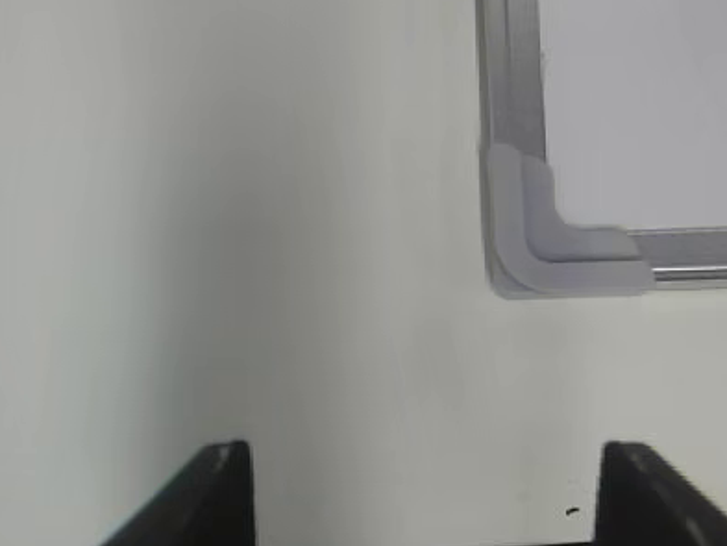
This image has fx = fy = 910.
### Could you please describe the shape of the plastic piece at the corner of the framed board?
L-shaped with a rounded corner

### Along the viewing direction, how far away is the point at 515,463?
278 millimeters

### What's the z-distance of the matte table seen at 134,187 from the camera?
304 millimeters

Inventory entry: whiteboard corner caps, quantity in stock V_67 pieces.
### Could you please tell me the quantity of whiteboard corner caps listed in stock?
V_67 pieces

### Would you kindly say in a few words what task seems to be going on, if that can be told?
Unclear; possibly approaching a framed board

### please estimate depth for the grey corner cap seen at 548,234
285 millimeters

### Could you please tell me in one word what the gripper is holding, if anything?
Nothing

